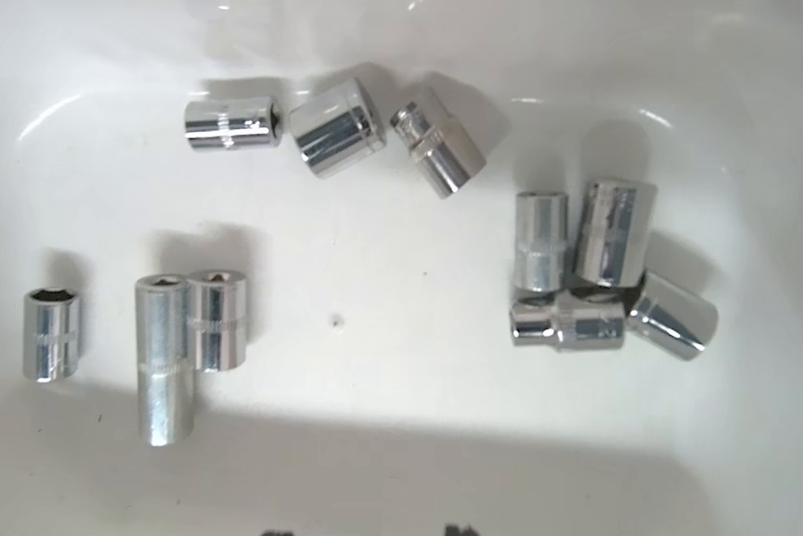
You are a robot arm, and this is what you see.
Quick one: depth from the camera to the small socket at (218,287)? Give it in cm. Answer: ~16.2 cm
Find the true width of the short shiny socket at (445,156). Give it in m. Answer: ~0.016 m
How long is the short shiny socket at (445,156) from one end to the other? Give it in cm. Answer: ~2.6 cm
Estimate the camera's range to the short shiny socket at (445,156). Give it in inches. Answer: ~5.8 in
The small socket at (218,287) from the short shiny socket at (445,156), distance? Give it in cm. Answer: ~7.5 cm
